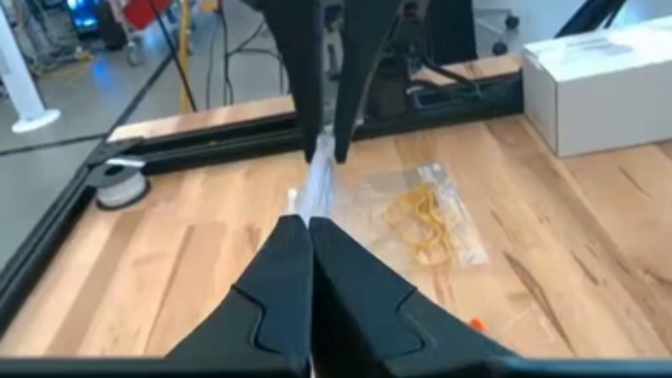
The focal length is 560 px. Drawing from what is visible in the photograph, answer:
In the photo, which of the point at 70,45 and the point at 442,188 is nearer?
the point at 442,188

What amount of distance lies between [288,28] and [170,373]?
0.204m

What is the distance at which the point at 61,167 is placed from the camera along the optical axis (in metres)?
2.638

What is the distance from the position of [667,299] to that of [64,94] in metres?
3.989

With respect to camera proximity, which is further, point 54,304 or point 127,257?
point 127,257

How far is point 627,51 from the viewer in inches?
21.25

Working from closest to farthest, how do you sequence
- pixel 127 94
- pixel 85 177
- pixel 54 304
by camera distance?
pixel 54 304 < pixel 85 177 < pixel 127 94

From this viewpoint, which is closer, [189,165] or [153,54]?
[189,165]

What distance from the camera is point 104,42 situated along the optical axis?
4.218 meters

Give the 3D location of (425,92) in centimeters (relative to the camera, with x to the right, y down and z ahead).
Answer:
(10.3, -11.4, 67.6)

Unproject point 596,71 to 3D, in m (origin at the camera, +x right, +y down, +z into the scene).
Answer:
(0.224, -0.103, 0.514)

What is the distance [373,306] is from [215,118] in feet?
2.353

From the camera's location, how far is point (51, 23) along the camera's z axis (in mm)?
4351

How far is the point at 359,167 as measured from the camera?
60.1cm

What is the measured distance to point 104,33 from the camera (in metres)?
4.126

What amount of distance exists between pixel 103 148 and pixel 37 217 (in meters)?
1.800

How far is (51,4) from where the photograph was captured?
13.968ft

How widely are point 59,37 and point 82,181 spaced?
14.123 feet

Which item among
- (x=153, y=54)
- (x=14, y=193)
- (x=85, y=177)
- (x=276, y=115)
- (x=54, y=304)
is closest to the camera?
(x=54, y=304)

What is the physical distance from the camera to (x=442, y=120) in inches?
25.33

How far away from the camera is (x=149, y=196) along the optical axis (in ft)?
2.039

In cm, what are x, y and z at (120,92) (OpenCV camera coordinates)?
(-141.5, -62.8, 350.4)

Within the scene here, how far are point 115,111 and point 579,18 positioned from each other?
9.955 ft
